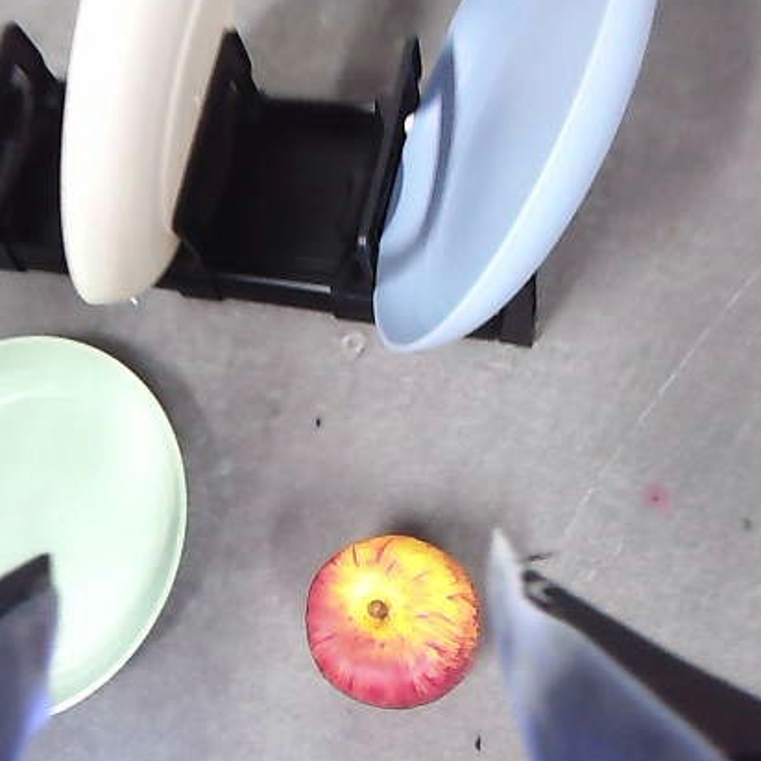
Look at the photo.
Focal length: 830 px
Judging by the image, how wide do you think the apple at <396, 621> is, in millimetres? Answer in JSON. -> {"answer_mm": 70}
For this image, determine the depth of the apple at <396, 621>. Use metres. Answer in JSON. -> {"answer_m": 0.328}
